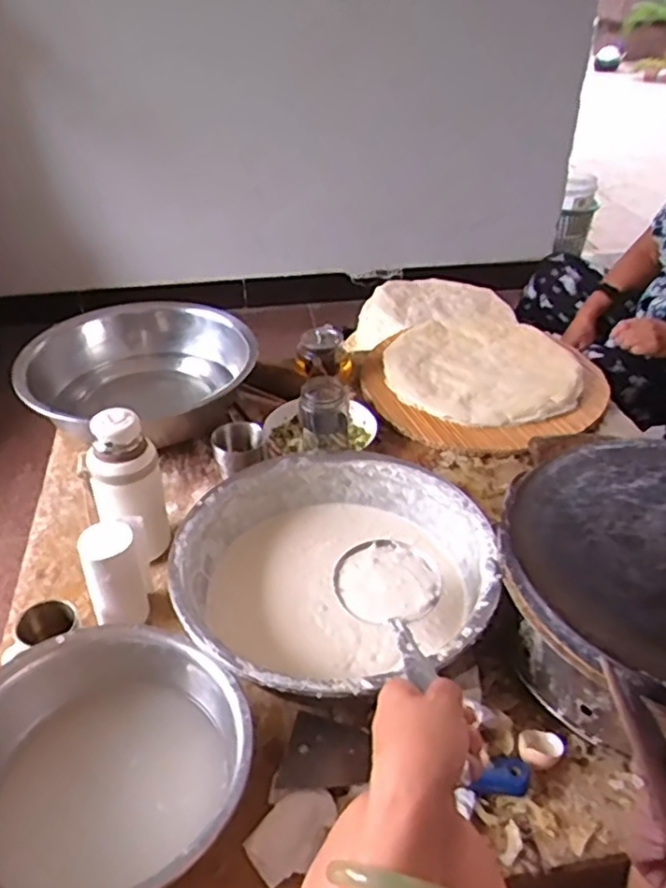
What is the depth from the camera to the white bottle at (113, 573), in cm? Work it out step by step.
Edge pixels: (101, 522), (127, 625)
Actual span across the view ~ 12.3 cm
Span in the image = sqrt((127 - 101)**2 + (625 - 522)**2) = 106 px
Focal length ~ 680 px
Distance = focal length * actual span / span in the image = 680 * 12.3 / 106 = 78.9 cm
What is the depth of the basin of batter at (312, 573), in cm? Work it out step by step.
Edge pixels: (168, 573), (500, 573)
Actual span across the view ~ 38.5 cm
Span in the image = 500 - 168 = 332 px
Distance = focal length * actual span / span in the image = 680 * 38.5 / 332 = 78.9 cm
